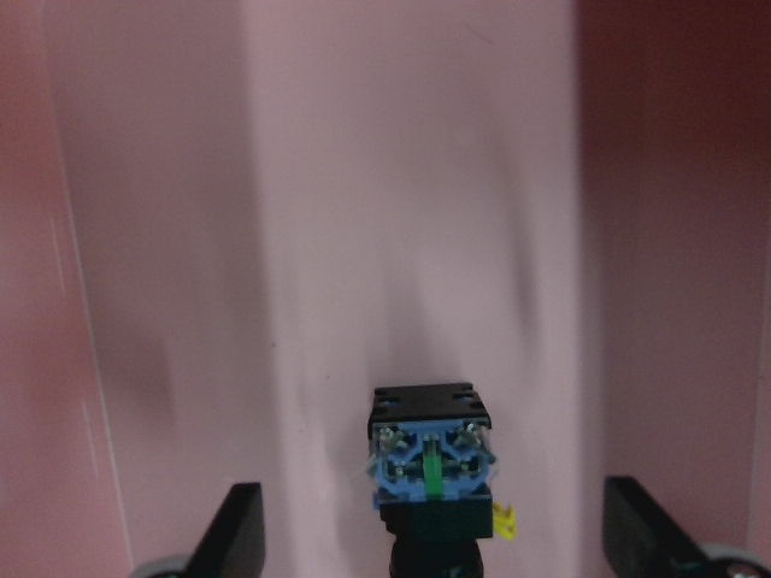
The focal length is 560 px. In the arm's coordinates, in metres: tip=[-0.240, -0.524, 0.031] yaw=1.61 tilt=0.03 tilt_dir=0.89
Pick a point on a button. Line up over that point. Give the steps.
Button: at (433, 463)
Where the gripper would land: (429, 492)
Error right in the picture ≈ 0.001 m
Error up in the picture ≈ 0.011 m
Picture right, in the arm's axes = (cos(yaw), sin(yaw)) = (cos(1.61), sin(1.61)) = (-0.039, 0.999)
Picture up, in the arm's axes = (-sin(yaw), cos(yaw)) = (-0.999, -0.039)
Move = error right × picture right + error up × picture up = 0.001 × (-0.039, 0.999) + 0.011 × (-0.999, -0.039) = (-0.011, 0.001) m
Target = tip + move = (-0.240, -0.524) + (-0.011, 0.001) = (-0.251, -0.523) m
Distance to move = √((-0.011)² + 0.001²) = 0.011 m
Lined up before the move (within 0.02 m)? 0.011 < 0.02, so yes
